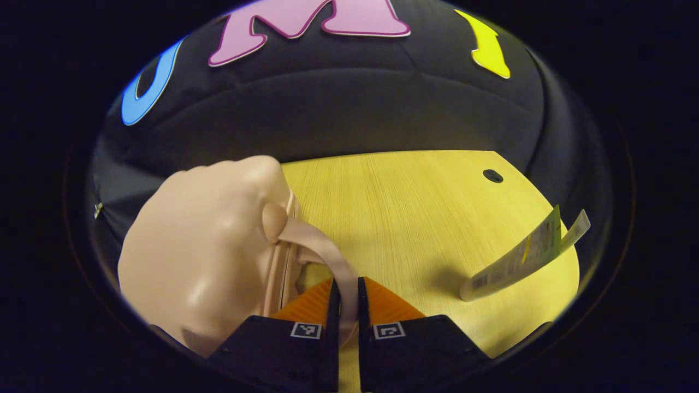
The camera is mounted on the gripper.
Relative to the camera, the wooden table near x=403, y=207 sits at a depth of 27 centimeters.
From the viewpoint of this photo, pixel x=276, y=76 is 21 centimeters away.
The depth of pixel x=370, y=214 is 26 centimeters.
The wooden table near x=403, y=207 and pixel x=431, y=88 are 27 centimeters apart.
